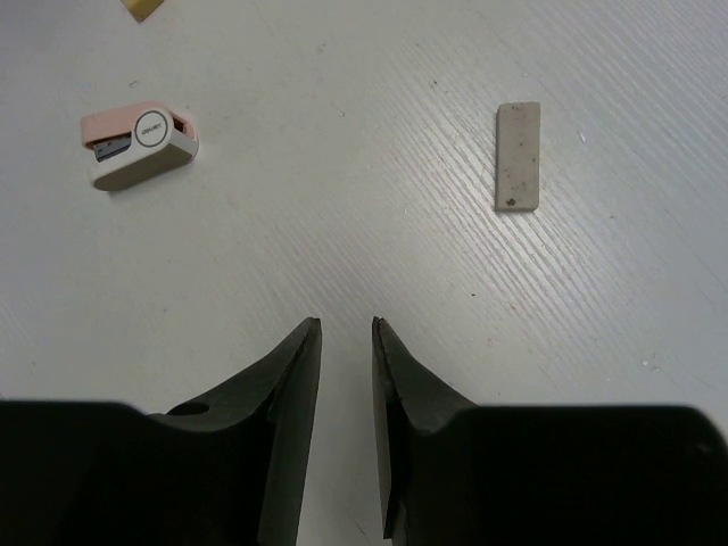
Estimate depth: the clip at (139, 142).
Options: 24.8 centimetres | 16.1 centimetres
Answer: 24.8 centimetres
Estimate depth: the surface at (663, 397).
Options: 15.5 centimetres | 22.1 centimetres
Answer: 22.1 centimetres
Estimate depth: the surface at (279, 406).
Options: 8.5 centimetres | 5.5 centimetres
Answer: 8.5 centimetres
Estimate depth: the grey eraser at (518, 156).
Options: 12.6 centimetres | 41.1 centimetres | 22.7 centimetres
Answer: 22.7 centimetres
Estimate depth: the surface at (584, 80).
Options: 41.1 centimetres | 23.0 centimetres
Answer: 23.0 centimetres
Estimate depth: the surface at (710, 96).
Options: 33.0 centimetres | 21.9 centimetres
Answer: 21.9 centimetres
